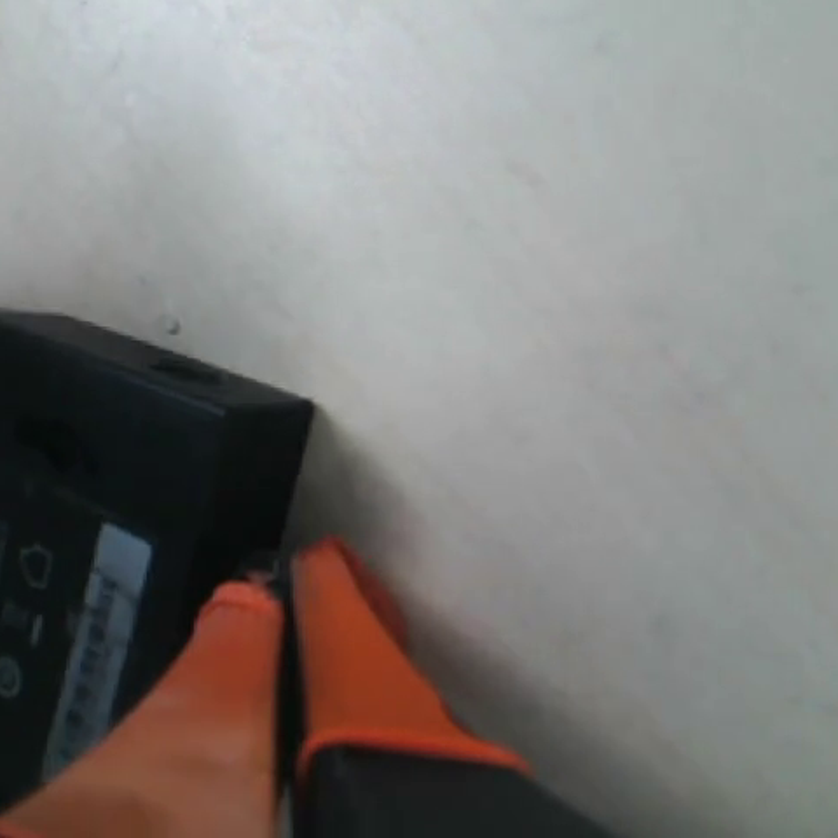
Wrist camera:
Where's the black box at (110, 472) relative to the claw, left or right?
Should be left.
